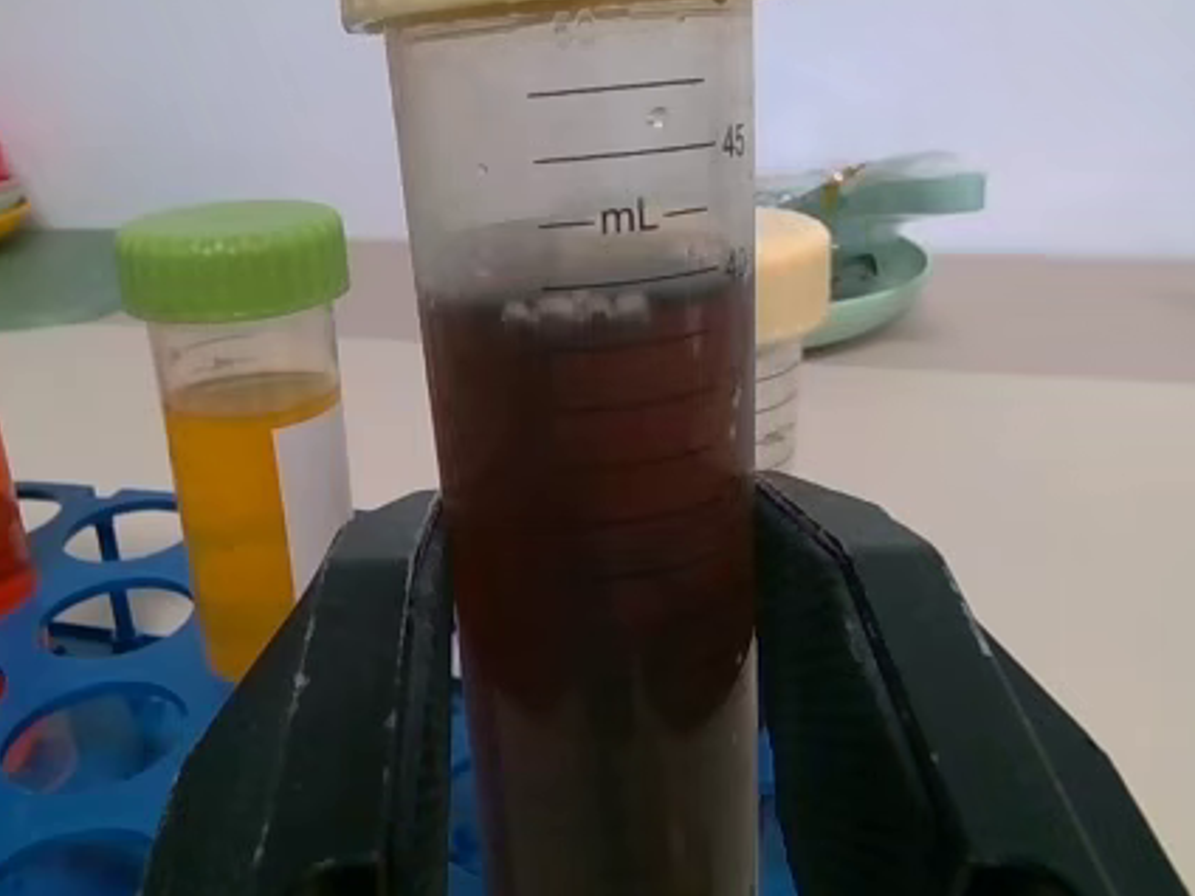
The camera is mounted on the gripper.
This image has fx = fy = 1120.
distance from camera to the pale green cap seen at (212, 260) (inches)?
6.4

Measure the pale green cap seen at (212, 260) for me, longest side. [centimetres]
3.4

